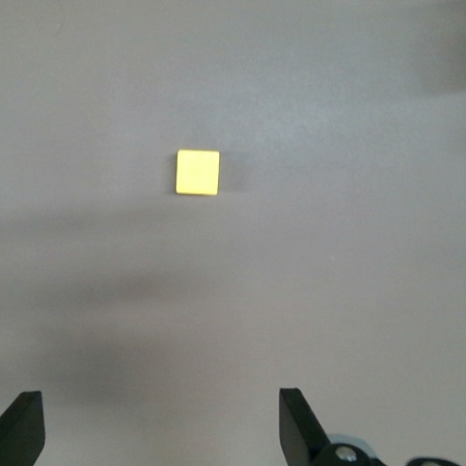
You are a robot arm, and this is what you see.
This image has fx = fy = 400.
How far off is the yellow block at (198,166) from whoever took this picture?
48.5 cm
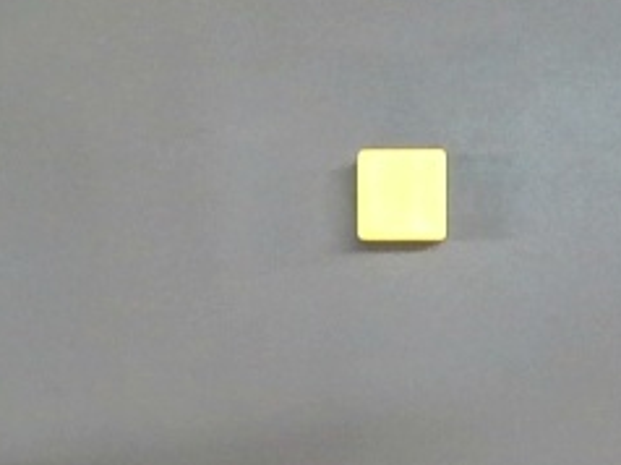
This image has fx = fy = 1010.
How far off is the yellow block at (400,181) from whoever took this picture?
57.4 cm
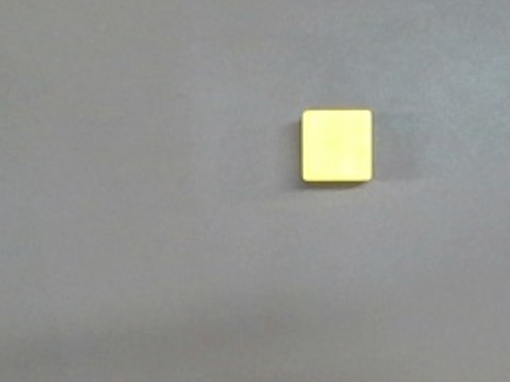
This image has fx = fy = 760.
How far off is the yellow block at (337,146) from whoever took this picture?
55.6 cm
